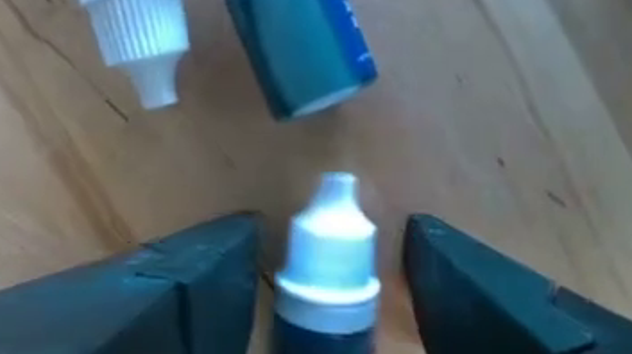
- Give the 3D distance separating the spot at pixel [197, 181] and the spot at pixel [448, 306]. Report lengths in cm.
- They're about 4.5 cm apart.
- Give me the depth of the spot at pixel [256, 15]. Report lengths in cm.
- That's 7.8 cm.
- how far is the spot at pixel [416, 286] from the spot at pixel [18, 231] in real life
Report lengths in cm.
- They're about 6.9 cm apart.
